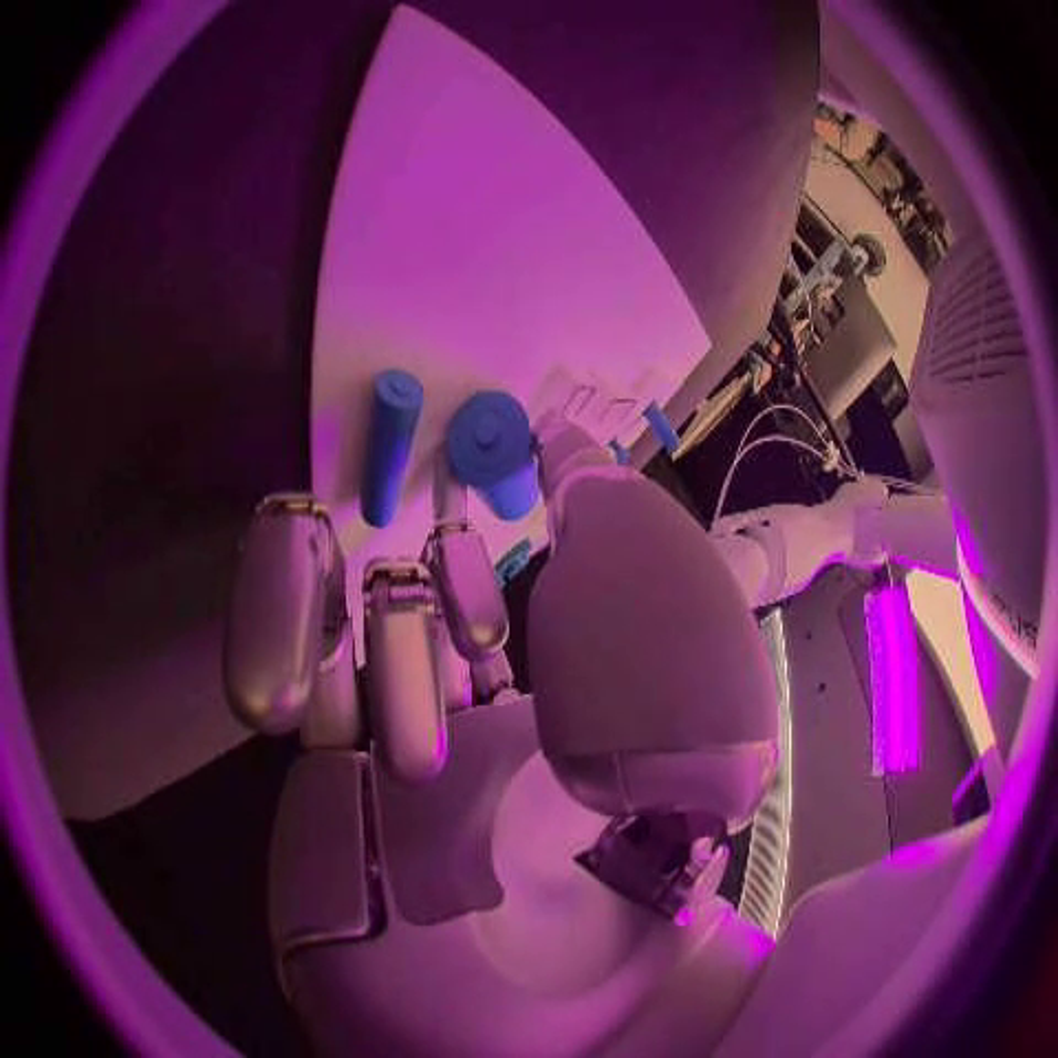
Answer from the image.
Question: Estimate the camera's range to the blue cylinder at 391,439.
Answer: Approximately 0.087 m

